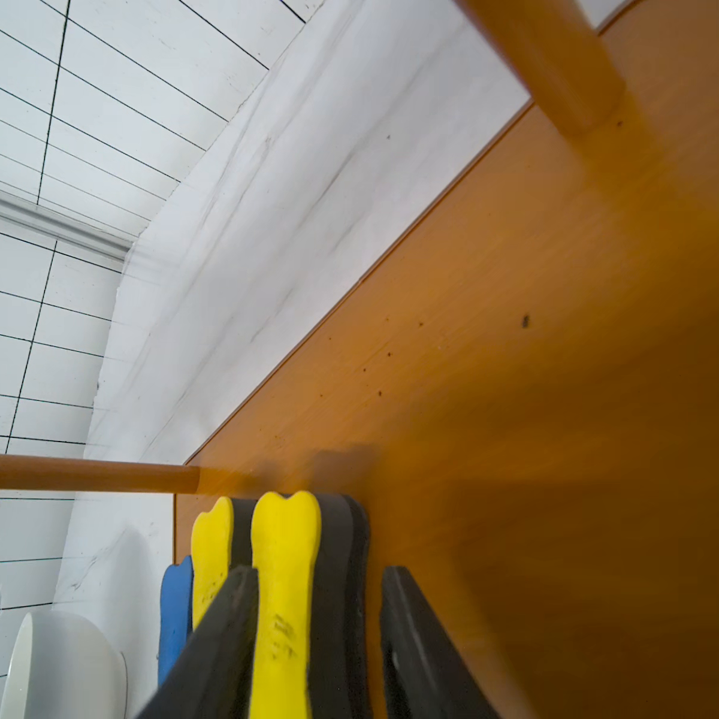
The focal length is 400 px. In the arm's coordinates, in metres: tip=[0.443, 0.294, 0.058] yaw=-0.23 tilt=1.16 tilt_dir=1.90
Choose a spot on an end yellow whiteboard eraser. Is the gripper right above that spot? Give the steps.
End yellow whiteboard eraser: at (284, 543)
Where the gripper would land: (413, 584)
Error right in the picture ≈ -0.030 m
Error up in the picture ≈ 0.009 m
Picture right, in the arm's axes = (cos(yaw), sin(yaw)) = (cos(-0.23), sin(-0.23)) = (0.974, -0.228)
Picture up, in the arm's axes = (-sin(yaw), cos(yaw)) = (0.228, 0.974)
Move = error right * picture right + error up * picture up = -0.030 * (0.974, -0.228) + 0.009 * (0.228, 0.974) = (-0.027, 0.016) m
Target = tip + move = (0.443, 0.294) + (-0.027, 0.016) = (0.416, 0.310) m
Distance to move = sqrt((-0.027)^2 + 0.016^2) = 0.031 m
Lined up (within 0.02 m)? 0.031 >= 0.02, so no
